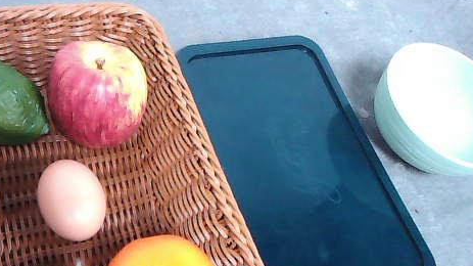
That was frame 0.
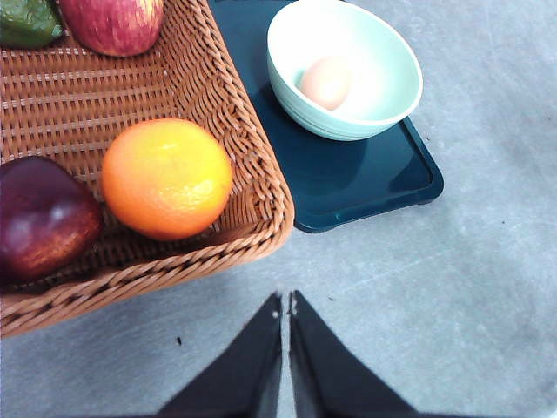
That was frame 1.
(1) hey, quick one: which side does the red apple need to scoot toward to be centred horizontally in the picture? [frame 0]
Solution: Right.
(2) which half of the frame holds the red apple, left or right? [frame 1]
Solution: Left.
